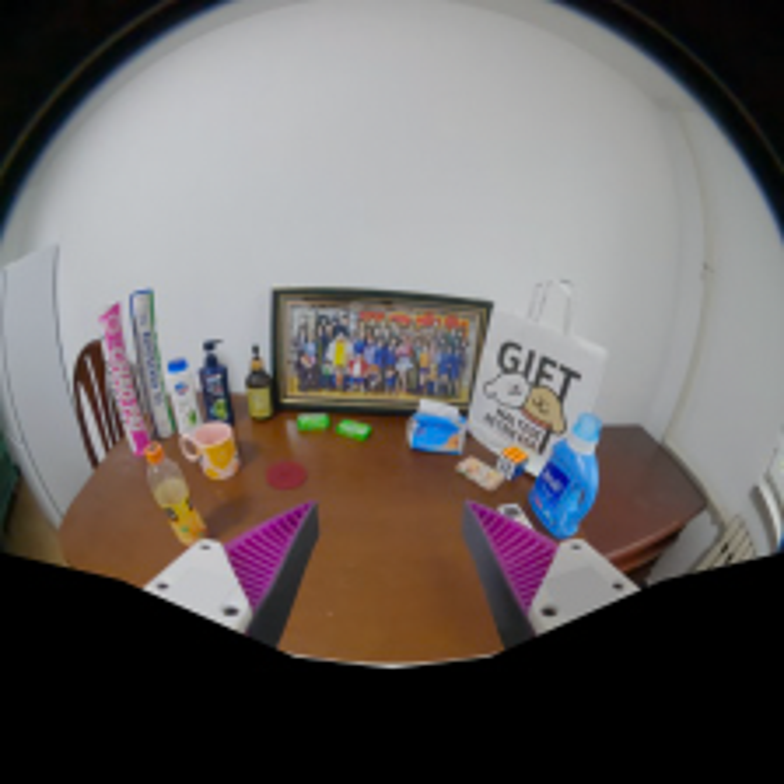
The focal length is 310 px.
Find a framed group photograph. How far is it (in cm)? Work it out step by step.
Position in the image: (348, 348)
Edges: (378, 411), (383, 292)
Size in the image = √((383 - 378)² + (411 - 292)²) = 119 px
Physical size ≈ 33.7 cm
Distance = focal length × physical size / size in the image = 310 × 33.7 / 119 = 87.8 cm
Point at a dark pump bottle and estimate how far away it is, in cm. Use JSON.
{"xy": [215, 376], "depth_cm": 67.2}
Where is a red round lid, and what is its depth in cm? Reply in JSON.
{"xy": [278, 474], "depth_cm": 62.7}
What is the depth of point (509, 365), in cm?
70.4
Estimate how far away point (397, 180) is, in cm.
70.7
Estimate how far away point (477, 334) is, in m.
0.861
